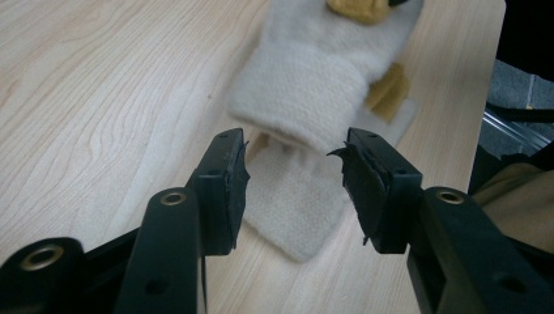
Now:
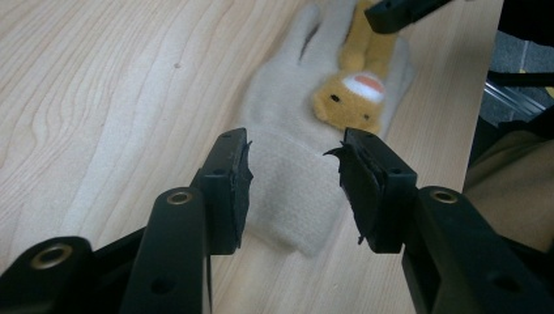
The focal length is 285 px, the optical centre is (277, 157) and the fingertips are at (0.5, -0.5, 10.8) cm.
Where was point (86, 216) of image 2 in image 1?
[129, 221]
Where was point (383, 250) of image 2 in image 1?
[388, 251]
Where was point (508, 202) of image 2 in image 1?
[507, 227]
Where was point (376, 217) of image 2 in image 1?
[381, 218]
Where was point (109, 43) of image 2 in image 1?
[154, 76]
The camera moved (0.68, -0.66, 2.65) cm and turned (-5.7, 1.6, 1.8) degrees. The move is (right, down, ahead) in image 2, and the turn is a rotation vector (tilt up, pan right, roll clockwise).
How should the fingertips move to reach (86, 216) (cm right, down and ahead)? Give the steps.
Same point in image 1: (129, 221)
Lens distortion: small
With the camera's turn undone = (129, 221) rotated by (5.7, -1.6, -1.8) degrees = (123, 197)
Parallax in x = 123 - 86 = 37 px
Pixels from centre = 123 - 277 = -154 px
Depth = (focal length * move right - pixels from centre * move ahead) / parallax = (285 * 0.68 - (-154) * 2.65) / 37 = (193.8 - (-408.1)) / 37 = 601.9 / 37 = 16.3 cm
Right of the camera = (x - centre x) * depth / focal length = (86 - 277) * 16.3 / 285 = -10.9 cm
Down from the camera = (y - centre y) * depth / focal length = (216 - 157) * 16.3 / 285 = 3.4 cm
From the fingertips = (right, down, depth) - fingertips = (-10.9, 3.4, 16.3) - (0.5, -0.5, 10.8) = (-11.4, 3.9, 5.5) cm
Would closing now pinch that exact spot? no
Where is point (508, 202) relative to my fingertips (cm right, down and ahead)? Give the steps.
Same point in image 1: (507, 227)
Lens distortion: small
With the camera's turn undone = (507, 227) rotated by (5.7, -1.6, -1.8) degrees = (492, 190)
Parallax in x = 492 - 508 = -16 px
Pixels from centre = 492 - 277 = 215 px
Depth = (focal length * move right - pixels from centre * move ahead) / parallax = (285 * 0.68 - 215 * 2.65) / (-16) = (193.8 - 569.75) / (-16) = -375.95 / (-16) = 23.5 cm
Right of the camera ~ 19.4 cm
Down from the camera ~ 3.8 cm
From the fingertips = (right, down, depth) - fingertips = (19.4, 3.8, 23.5) - (0.5, -0.5, 10.8) = (18.9, 4.3, 12.7) cm
Would closing now pinch that exact spot? no
